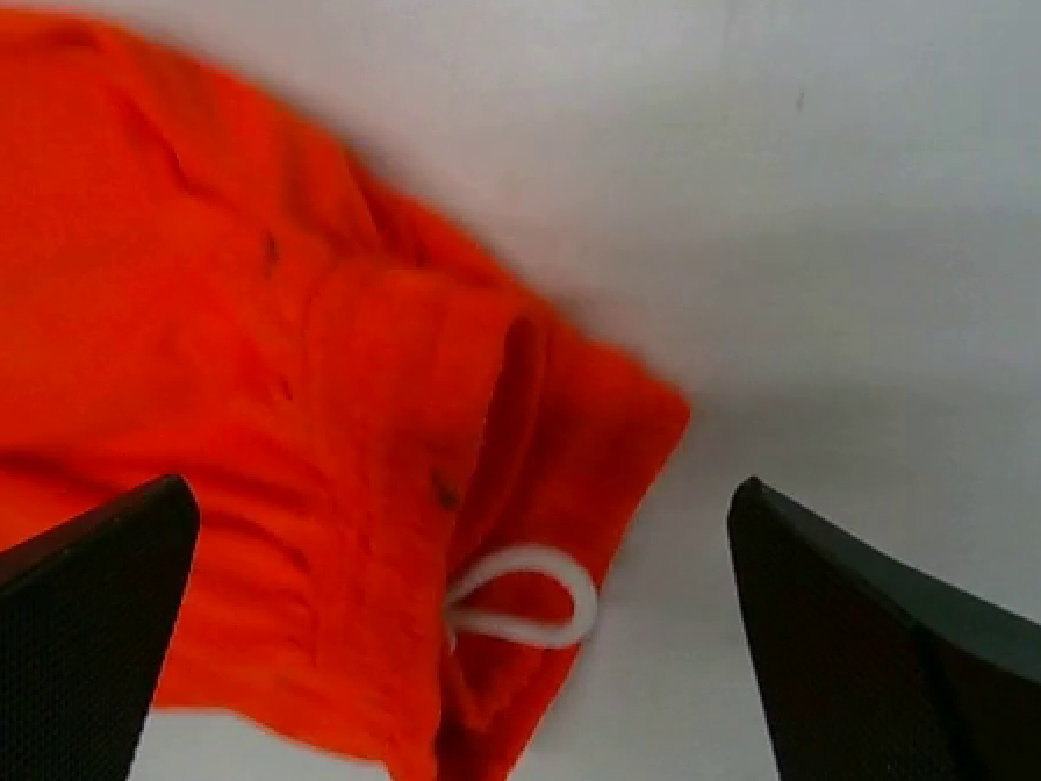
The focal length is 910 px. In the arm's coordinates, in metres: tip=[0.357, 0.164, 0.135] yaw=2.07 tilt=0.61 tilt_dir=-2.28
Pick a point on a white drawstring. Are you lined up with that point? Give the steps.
White drawstring: pixel (526, 556)
Spot straight below the gripper: (574, 329)
Error right in the picture ≈ -0.010 m
Error up in the picture ≈ -0.065 m
Picture right, in the arm's axes = (cos(yaw), sin(yaw)) = (cos(2.07), sin(2.07)) = (-0.479, 0.878)
Picture up, in the arm's axes = (-sin(yaw), cos(yaw)) = (-0.878, -0.479)
Move = error right · picture right + error up · picture up = -0.010 · (-0.479, 0.878) + (-0.065) · (-0.878, -0.479) = (0.062, 0.022) m
Target = tip + move = (0.357, 0.164) + (0.062, 0.022) = (0.419, 0.186) m
Length of the move = √(0.062² + 0.022²) = 0.066 m
Lined up (within 0.02 m)? 0.066 ≥ 0.02, so no
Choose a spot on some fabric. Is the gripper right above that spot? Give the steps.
Fabric: pixel (66, 270)
Spot straight below the gripper: (574, 329)
Error right in the picture ≈ -0.160 m
Error up in the picture ≈ 0.010 m
Picture right, in the arm's axes = (cos(yaw), sin(yaw)) = (cos(2.07), sin(2.07)) = (-0.479, 0.878)
Picture up, in the arm's axes = (-sin(yaw), cos(yaw)) = (-0.878, -0.479)
Move = error right · picture right + error up · picture up = -0.160 · (-0.479, 0.878) + 0.010 · (-0.878, -0.479) = (0.068, -0.145) m
Target = tip + move = (0.357, 0.164) + (0.068, -0.145) = (0.425, 0.019) m
Length of the move = √(0.068² + (-0.145)²) = 0.160 m
Lined up (within 0.02 m)? 0.160 ≥ 0.02, so no
